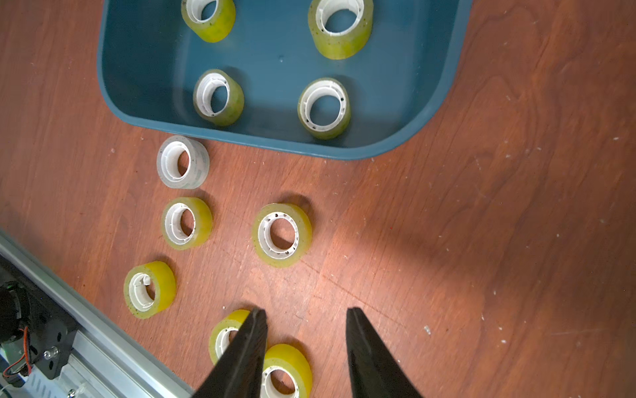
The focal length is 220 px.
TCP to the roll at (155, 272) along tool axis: 9.9 cm.
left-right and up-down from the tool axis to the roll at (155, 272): 15.1 cm to the left, 7.0 cm down.
